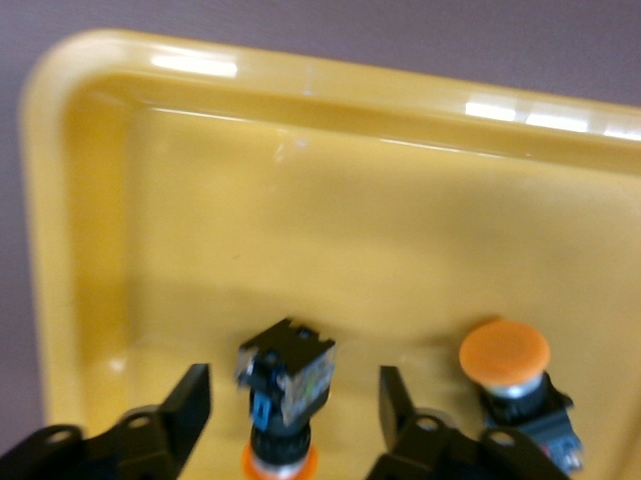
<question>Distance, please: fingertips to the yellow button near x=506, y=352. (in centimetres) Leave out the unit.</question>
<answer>9.7</answer>
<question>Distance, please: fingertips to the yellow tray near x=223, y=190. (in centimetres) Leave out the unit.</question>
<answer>9.0</answer>
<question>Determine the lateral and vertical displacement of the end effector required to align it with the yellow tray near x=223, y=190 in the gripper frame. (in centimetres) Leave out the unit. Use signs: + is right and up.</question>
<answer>(-3.3, 8.1)</answer>
